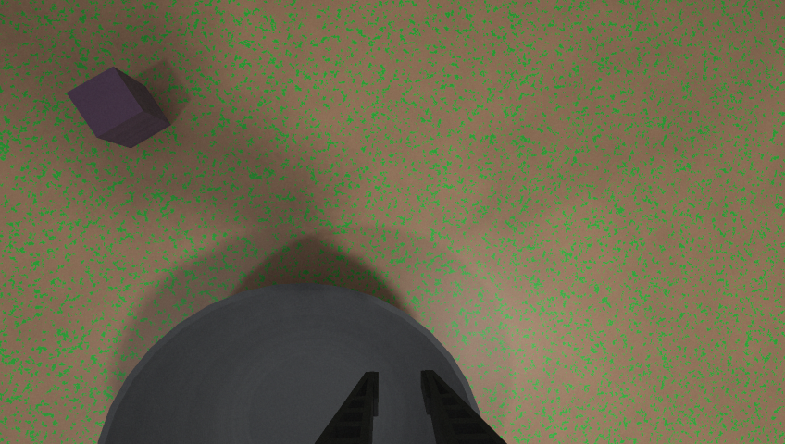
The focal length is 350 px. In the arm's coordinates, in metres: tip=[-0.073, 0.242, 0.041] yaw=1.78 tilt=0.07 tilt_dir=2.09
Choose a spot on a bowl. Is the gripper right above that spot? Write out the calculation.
Bowl: at (281, 371)
Going straight down, the gripper lands at: (385, 321)
Gap right in the picture ≈ -0.062 m
Gap up in the picture ≈ -0.037 m
Picture right, in the arm's axes = (cos(yaw), sin(yaw)) = (cos(1.78), sin(1.78)) = (-0.208, 0.978)
Picture up, in the arm's axes = (-sin(yaw), cos(yaw)) = (-0.978, -0.208)
Move = gap right · picture right + gap up · picture up = -0.062 · (-0.208, 0.978) + (-0.037) · (-0.978, -0.208) = (0.049, -0.053) m
New position = tip + move = (-0.073, 0.242) + (0.049, -0.053) = (-0.024, 0.189) m
Distance to move = √(0.049² + (-0.053)²) = 0.072 m
Lined up (within 0.02 m)? 0.072 ≥ 0.02, so no
